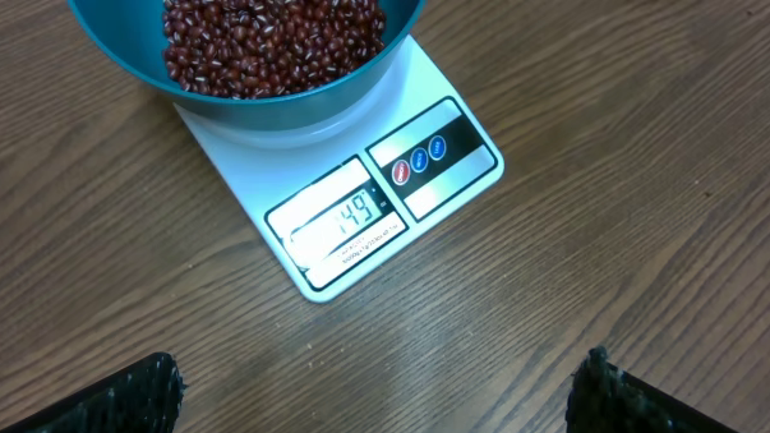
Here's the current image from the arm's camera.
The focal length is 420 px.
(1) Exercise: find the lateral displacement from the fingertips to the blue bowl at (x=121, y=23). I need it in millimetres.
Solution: Left: 130 mm.
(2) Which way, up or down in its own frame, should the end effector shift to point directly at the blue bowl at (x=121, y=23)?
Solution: Up.
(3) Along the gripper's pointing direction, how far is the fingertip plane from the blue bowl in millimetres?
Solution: 157 mm.
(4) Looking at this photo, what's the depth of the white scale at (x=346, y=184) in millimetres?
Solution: 249 mm.
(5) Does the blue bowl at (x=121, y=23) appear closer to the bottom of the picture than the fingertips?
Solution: No.
